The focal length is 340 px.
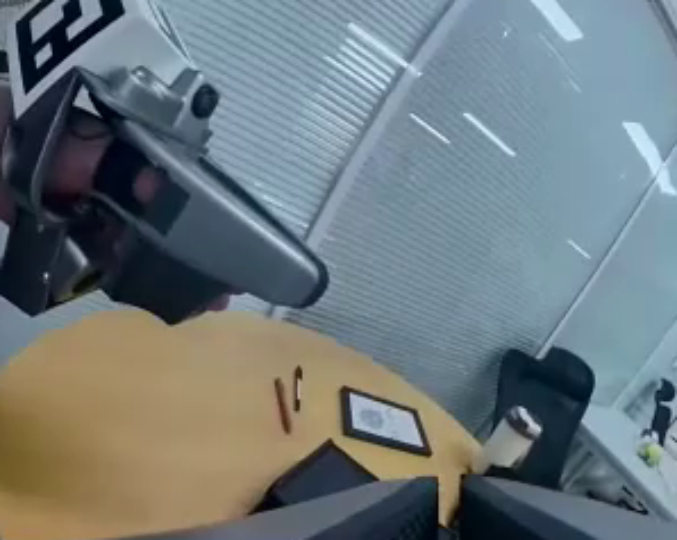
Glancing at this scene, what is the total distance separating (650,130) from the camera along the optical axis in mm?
946

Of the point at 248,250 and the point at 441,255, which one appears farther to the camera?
the point at 441,255

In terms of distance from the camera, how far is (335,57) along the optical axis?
0.798 meters

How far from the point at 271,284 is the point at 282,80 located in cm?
80.6

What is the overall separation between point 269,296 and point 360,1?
0.895 metres

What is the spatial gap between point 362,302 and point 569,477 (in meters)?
2.215

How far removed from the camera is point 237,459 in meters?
0.482

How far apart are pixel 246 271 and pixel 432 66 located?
906 millimetres

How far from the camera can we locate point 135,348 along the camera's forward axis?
0.598 m

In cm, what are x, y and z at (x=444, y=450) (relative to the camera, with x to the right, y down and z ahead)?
(22.3, 41.5, 69.1)

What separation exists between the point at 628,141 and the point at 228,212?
1.451 m

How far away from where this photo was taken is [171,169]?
13.2cm

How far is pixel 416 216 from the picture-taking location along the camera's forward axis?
3.215 feet

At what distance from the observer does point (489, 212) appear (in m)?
1.003

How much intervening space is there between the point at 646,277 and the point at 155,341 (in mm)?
1931

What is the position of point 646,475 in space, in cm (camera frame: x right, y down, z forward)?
(127.8, 90.0, 92.1)

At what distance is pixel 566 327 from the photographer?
1249 millimetres

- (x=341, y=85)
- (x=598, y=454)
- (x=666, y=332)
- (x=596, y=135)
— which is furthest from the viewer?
(x=666, y=332)

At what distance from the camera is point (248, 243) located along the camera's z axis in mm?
141

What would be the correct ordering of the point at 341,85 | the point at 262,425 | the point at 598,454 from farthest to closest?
the point at 598,454 → the point at 341,85 → the point at 262,425

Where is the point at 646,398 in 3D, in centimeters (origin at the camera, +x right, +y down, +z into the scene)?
(224.1, 95.0, 175.4)

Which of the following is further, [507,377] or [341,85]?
[507,377]

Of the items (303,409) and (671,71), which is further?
(671,71)
